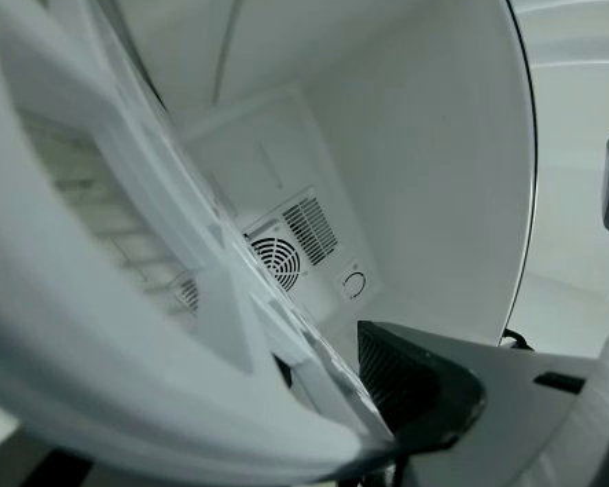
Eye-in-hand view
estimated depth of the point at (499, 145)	8 centimeters
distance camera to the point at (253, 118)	19 centimeters
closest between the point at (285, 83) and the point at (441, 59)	the point at (441, 59)
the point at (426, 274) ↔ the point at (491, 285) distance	8 centimeters
